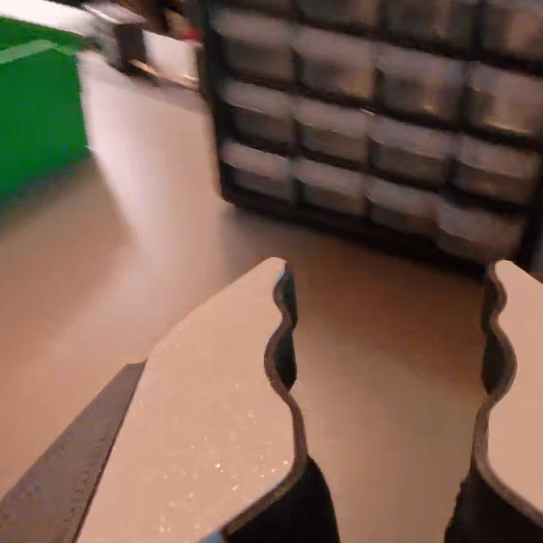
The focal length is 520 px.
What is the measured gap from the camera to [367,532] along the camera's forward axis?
23.7cm

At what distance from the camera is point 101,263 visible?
1.366ft

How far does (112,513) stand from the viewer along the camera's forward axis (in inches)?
2.84

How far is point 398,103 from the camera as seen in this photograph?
350mm

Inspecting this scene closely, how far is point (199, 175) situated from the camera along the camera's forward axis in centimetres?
52.1

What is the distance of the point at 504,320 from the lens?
95 millimetres

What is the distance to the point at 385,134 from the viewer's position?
0.36m

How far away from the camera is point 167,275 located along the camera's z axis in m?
0.40

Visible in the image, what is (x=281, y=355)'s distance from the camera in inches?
3.91
